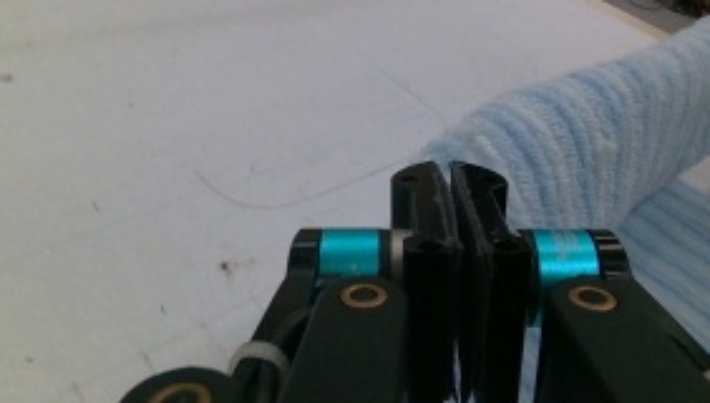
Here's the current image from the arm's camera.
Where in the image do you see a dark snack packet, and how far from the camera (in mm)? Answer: I can't see the dark snack packet here.
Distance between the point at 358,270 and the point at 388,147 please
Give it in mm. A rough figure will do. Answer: 206 mm
